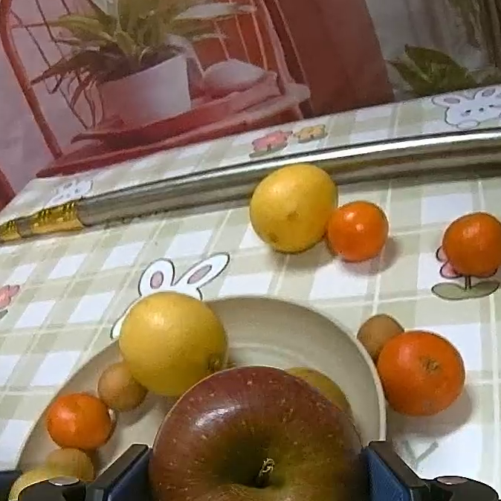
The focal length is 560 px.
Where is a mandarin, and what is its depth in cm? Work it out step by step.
Location: (421, 372)
Opposite edges: (409, 330), (434, 415)
Size in the image = sqrt((434 - 409)^2 + (415 - 330)^2) = 89 px
Actual size ≈ 3.9 cm
Distance from the camera = focal length * actual size / size in the image = 560 * 3.9 / 89 = 24.5 cm
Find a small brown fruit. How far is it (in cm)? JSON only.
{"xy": [378, 335], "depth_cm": 26.0}
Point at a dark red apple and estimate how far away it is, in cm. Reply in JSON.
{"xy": [257, 482], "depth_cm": 12.7}
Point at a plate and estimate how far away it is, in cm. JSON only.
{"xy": [284, 325], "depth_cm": 29.4}
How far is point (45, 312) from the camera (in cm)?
43.8
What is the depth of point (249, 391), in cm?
12.9
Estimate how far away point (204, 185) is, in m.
0.448
